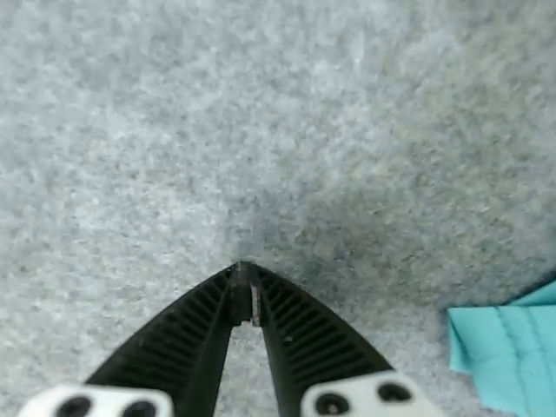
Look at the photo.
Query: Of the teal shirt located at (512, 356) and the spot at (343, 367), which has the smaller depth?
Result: the spot at (343, 367)
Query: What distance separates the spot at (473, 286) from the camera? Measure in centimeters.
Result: 11.8 cm
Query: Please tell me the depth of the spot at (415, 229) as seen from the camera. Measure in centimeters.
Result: 11.2 cm
